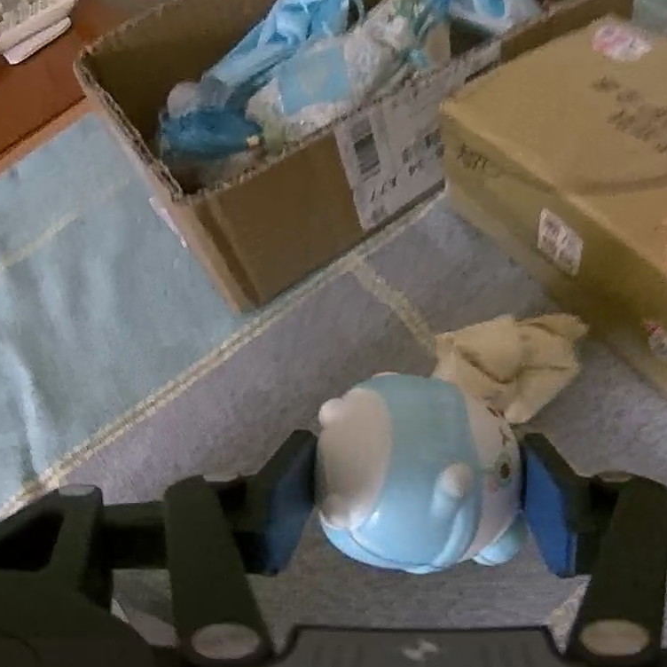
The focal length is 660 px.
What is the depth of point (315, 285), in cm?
26.4
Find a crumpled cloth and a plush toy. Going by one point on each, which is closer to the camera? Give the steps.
Crumpled cloth: pixel (508, 351), depth ≈ 19.9 cm
Plush toy: pixel (419, 475), depth ≈ 13.0 cm
Compare the depths: 13.0 < 19.9
Closer: plush toy
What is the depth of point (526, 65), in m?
0.234
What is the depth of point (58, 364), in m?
0.254
